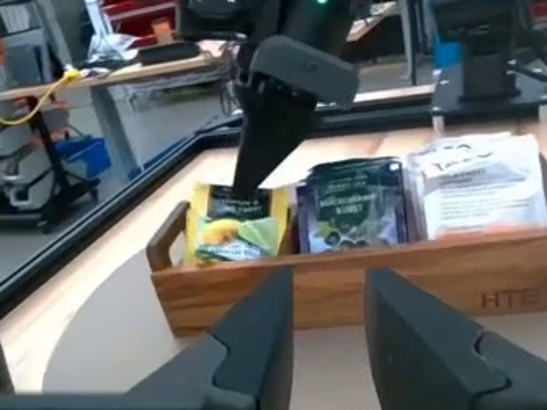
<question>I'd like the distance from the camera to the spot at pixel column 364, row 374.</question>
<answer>around 0.28 meters</answer>
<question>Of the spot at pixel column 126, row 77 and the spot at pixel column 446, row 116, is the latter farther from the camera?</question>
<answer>no</answer>
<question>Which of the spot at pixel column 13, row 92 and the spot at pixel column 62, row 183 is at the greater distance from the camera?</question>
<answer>the spot at pixel column 62, row 183</answer>
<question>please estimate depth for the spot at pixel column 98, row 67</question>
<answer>around 2.37 meters</answer>
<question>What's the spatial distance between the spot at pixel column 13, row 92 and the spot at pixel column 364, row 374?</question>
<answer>around 2.56 meters</answer>
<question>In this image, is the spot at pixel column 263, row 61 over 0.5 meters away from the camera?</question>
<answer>no</answer>
